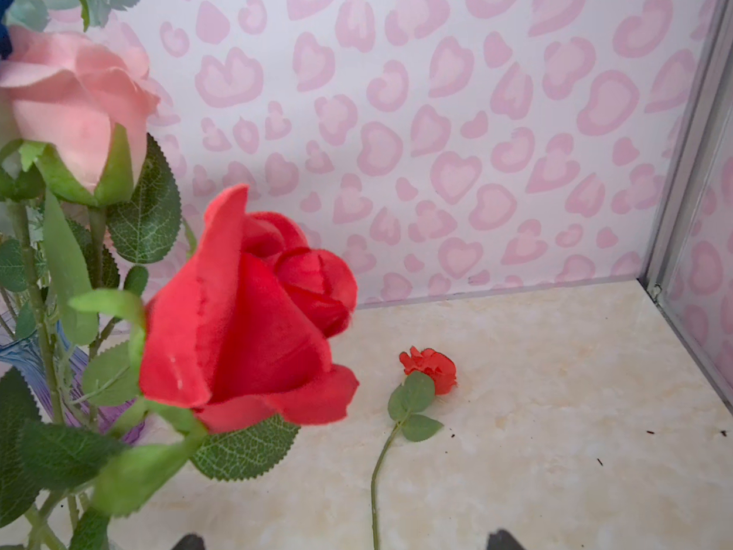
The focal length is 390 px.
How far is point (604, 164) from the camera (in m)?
0.55
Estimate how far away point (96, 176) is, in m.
0.16
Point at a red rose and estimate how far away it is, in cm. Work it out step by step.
Pixel: (428, 369)
Edges: (409, 353), (455, 385)
Size in the image = sqrt((455 - 409)**2 + (385 - 353)**2) = 56 px
Actual size ~ 7.1 cm
Depth = focal length * actual size / size in the image = 390 * 7.1 / 56 = 49.4 cm
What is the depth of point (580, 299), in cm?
61.0
